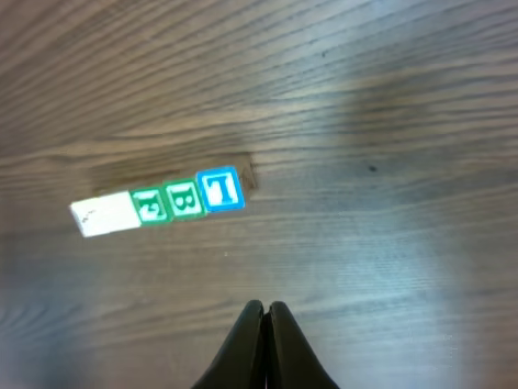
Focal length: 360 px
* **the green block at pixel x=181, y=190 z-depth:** 25.3 cm
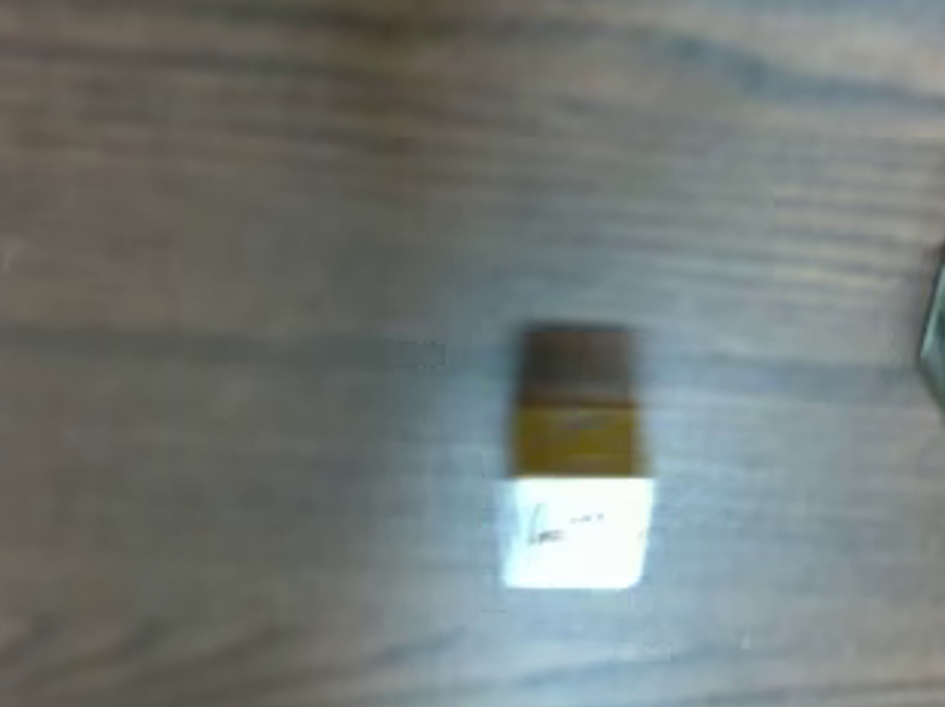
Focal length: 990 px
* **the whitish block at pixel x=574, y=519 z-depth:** 21.1 cm
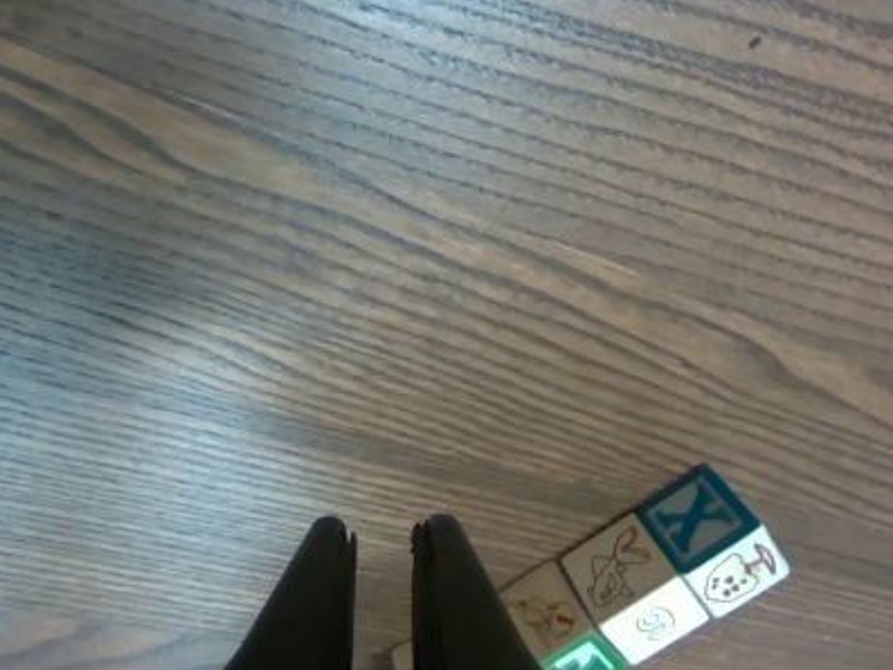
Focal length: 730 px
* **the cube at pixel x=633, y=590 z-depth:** 23.5 cm
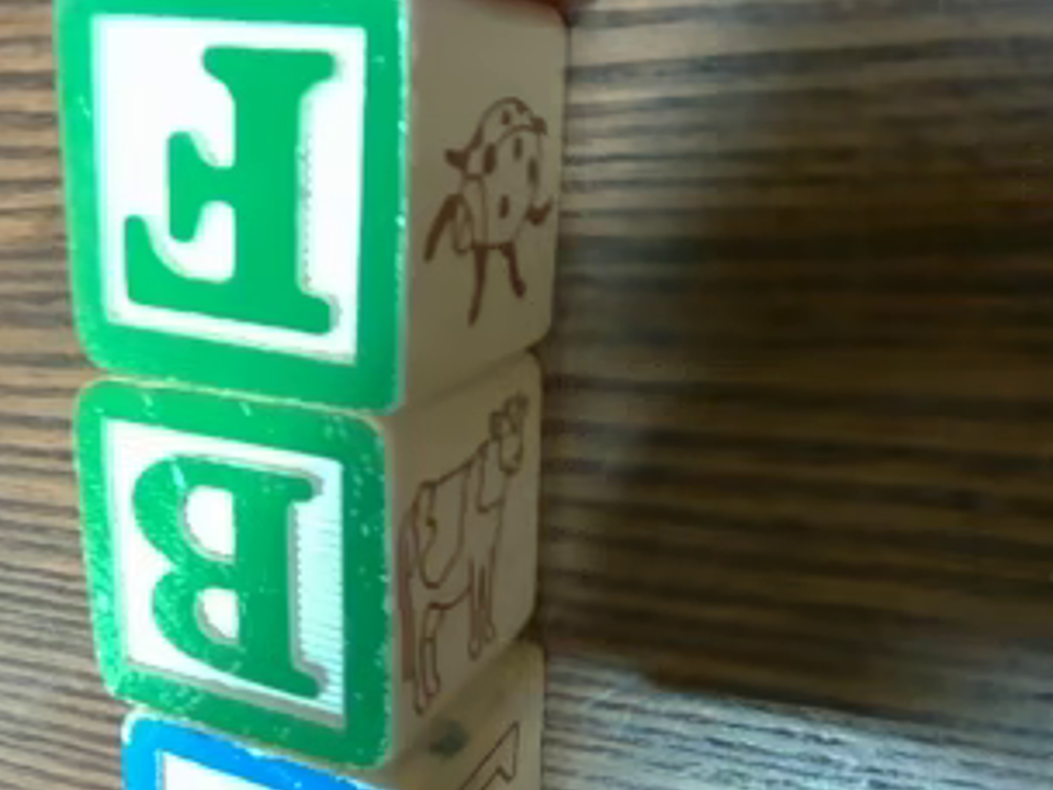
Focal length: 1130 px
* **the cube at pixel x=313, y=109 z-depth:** 7.6 cm
